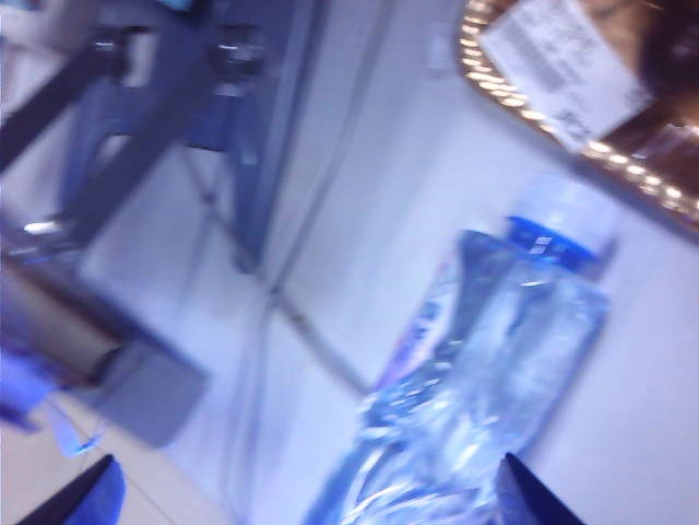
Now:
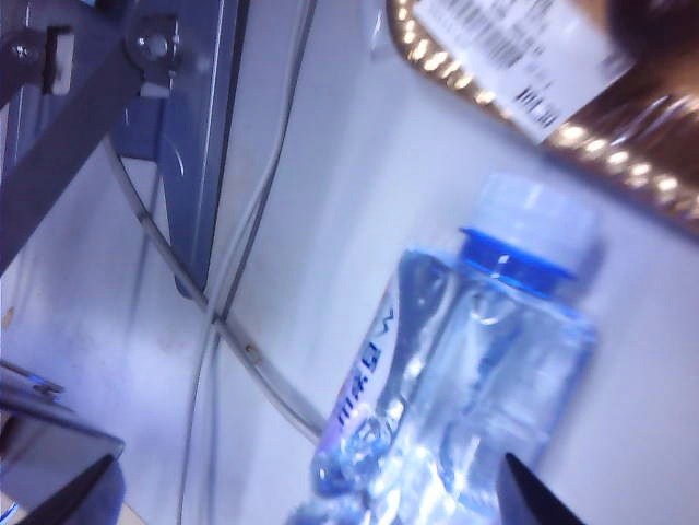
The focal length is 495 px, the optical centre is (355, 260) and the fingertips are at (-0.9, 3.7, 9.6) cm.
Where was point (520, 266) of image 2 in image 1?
[554, 249]
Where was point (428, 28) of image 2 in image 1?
[490, 56]
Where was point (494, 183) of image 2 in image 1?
[536, 180]
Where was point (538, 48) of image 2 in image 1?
[580, 80]
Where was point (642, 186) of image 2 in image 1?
[653, 193]
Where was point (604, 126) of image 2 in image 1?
[626, 144]
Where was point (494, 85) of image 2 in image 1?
[540, 106]
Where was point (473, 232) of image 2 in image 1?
[518, 218]
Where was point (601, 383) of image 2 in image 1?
[607, 356]
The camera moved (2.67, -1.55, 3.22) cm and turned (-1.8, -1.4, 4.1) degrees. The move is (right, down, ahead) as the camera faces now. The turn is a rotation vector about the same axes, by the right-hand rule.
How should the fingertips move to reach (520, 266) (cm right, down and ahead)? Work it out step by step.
Match in image 1: (554, 249)
Lens distortion: small
With the camera's turn undone = (554, 249) rotated by (1.8, 1.4, -4.1) degrees = (567, 218)
Disparity in y = 218 − 266 = -48 px
Pixels from centre = 218 − 260 = -42 px
Depth = (focal length × move down − pixels from centre × move ahead) ÷ disparity = (495 × (-1.55) − (-42) × 3.22) ÷ (-48) = (-767.25 − (-135.24)) ÷ (-48) = -632.01 ÷ (-48) = 13.2 cm
Right of the camera = (x − centre x) × depth ÷ focal length = (520 − 355) × 13.2 ÷ 495 = 4.4 cm
Down from the camera = (y − centre y) × depth ÷ focal length = (266 − 260) × 13.2 ÷ 495 = 0.2 cm
Offset = (right, down, depth) − fingertips = (4.4, 0.2, 13.2) − (-0.9, 3.7, 9.6) = (5.3, -3.5, 3.6) cm
Would the fingertips close on that exact spot? no
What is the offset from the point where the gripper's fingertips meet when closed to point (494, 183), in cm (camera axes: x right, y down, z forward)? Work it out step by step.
Match in image 1: (536, 180)
Lens distortion: small
With the camera's turn undone = (536, 180) rotated by (1.8, 1.4, -4.1) degrees = (544, 150)
Disparity in x = 544 − 494 = 50 px
Pixels from centre = 544 − 355 = 189 px
Depth = (focal length × move right − pixels from centre × move ahead) ÷ disparity = (495 × 2.67 − 189 × 3.22) ÷ 50 = (1321.65 − 608.58) ÷ 50 = 713.07 ÷ 50 = 14.3 cm
Right of the camera = (x − centre x) × depth ÷ focal length = (494 − 355) × 14.3 ÷ 495 = 4.0 cm
Down from the camera = (y − centre y) × depth ÷ focal length = (183 − 260) × 14.3 ÷ 495 = -2.2 cm
Offset = (right, down, depth) − fingertips = (4.0, -2.2, 14.3) − (-0.9, 3.7, 9.6) = (4.9, -5.9, 4.7) cm
Would the fingertips close on that exact spot? no
